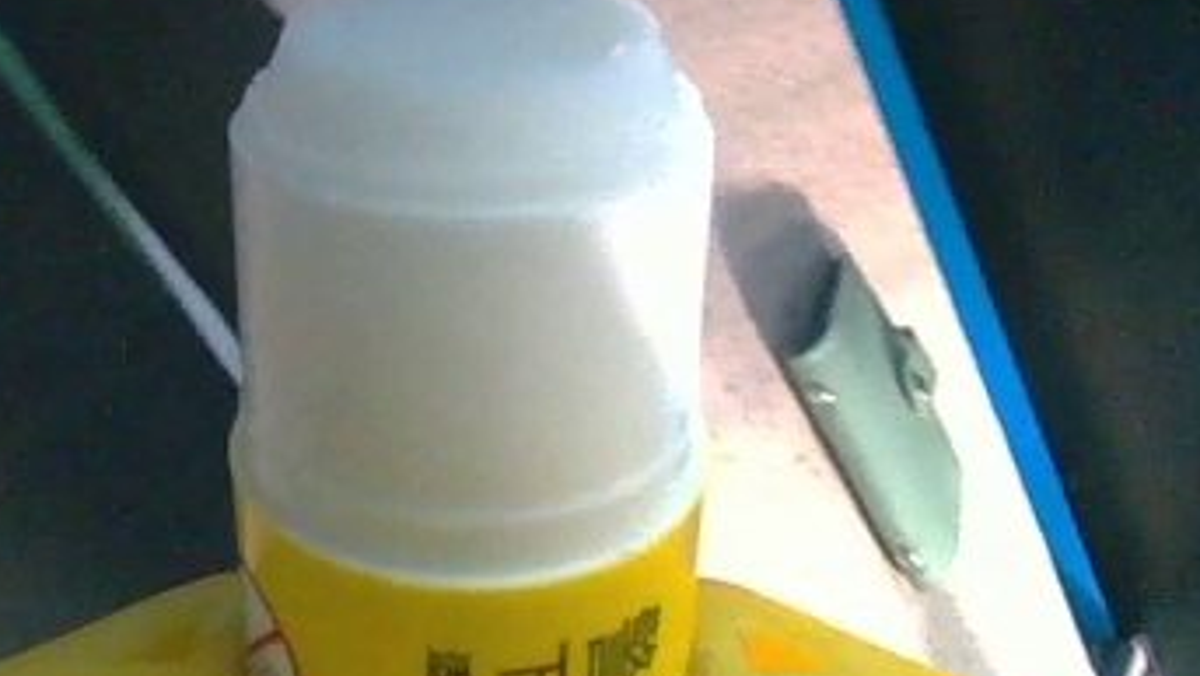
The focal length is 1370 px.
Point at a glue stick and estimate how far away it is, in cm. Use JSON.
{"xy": [467, 345], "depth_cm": 5.7}
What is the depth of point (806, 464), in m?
0.478
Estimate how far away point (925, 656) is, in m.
0.501
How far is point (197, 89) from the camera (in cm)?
31.7
